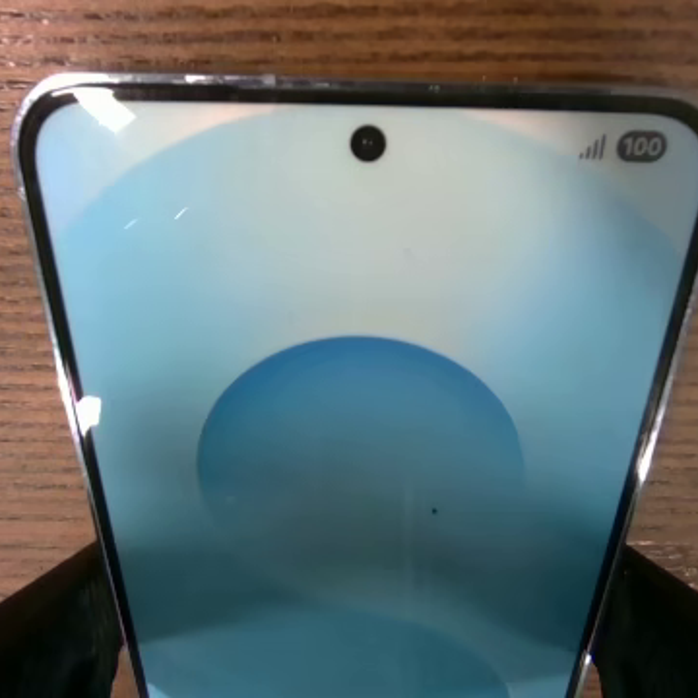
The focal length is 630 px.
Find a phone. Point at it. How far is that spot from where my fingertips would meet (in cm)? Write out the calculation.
Where the fingertips would meet: at (357, 573), depth ≈ 9.5 cm
Phone: at (369, 268), depth ≈ 6.5 cm
Forward = object depth - fingertip depth = 6.5 - 9.5 = -3.0 cm
Right of the fingertips ≈ 0.1 cm
Down from the fingertips ≈ -4.2 cm
Total distance = sqrt(forward^2 + right^2 + down^2) = sqrt((-3.0)^2 + 0.1^2 + (-4.2)^2) = 5.2 cm
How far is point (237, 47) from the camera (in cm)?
6.7
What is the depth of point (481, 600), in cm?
8.5
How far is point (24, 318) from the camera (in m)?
0.081
